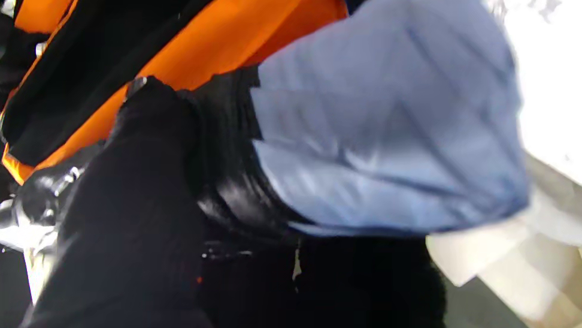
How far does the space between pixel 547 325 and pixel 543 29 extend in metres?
0.469

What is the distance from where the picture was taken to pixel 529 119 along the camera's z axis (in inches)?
13.72

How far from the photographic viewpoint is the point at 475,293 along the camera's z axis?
0.573 m

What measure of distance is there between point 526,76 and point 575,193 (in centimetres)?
34.9

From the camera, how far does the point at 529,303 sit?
53.4cm

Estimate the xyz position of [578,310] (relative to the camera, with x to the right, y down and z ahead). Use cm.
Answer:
(40.8, 21.0, 50.7)

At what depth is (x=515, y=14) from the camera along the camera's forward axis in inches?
10.04

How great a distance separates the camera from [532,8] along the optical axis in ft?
0.789

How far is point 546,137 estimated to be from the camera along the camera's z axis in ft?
1.150

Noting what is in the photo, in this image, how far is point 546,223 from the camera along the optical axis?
1.804 feet

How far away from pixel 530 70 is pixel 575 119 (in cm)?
5.6

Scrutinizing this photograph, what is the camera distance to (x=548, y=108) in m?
0.313

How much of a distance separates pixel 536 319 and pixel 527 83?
0.404 meters

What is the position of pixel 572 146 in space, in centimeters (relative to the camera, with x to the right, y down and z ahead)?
(25.5, -1.6, 33.0)

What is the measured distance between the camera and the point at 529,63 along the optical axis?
0.940 ft

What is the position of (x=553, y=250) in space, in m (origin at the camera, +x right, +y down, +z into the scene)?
(0.399, 0.133, 0.545)
